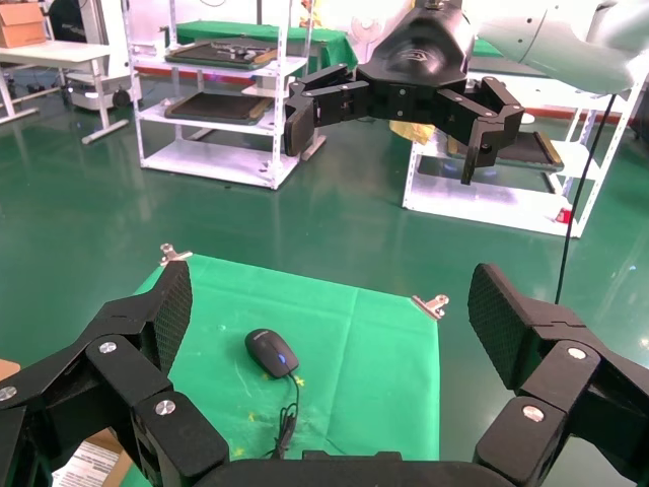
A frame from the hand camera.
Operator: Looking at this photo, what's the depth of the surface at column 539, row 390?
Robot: Its depth is about 9.3cm.
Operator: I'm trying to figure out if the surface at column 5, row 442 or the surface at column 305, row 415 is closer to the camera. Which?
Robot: The surface at column 5, row 442, it seems.
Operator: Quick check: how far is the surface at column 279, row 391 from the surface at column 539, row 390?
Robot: Roughly 66.7cm in a straight line.
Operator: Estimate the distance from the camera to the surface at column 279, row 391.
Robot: It's roughly 71.4cm from the lens.
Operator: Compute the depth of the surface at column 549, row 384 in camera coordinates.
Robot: It's roughly 9.5cm from the lens.
